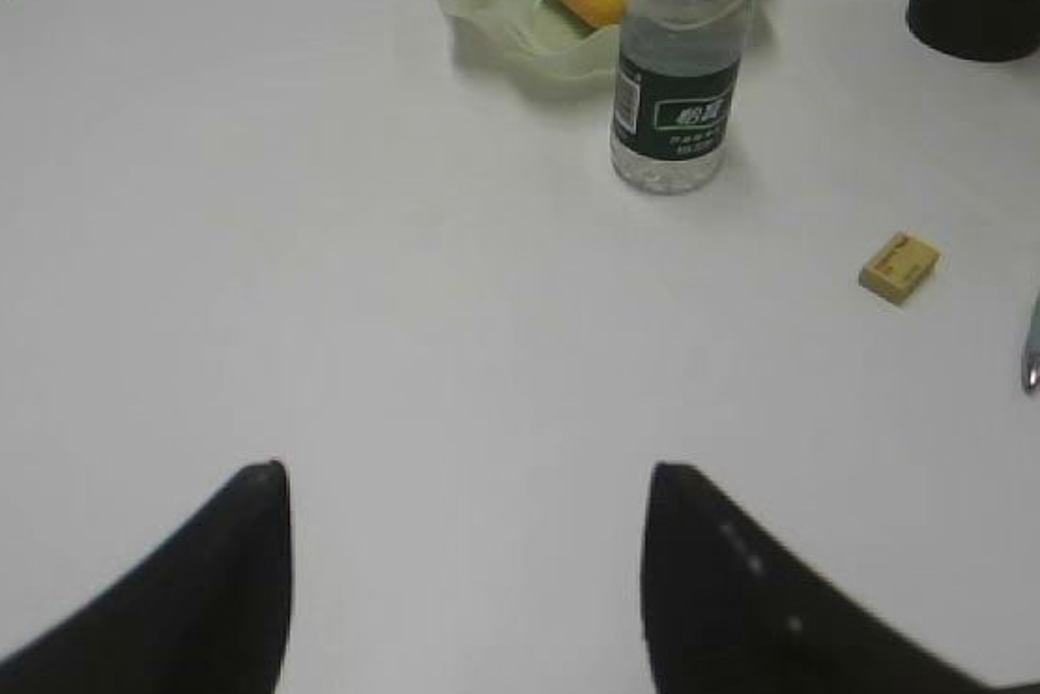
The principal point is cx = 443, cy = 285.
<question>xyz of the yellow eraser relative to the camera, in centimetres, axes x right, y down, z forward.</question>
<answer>[21.4, -1.2, 43.0]</answer>
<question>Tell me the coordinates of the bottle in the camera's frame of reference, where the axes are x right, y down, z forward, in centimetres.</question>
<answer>[10.9, -11.9, 41.2]</answer>
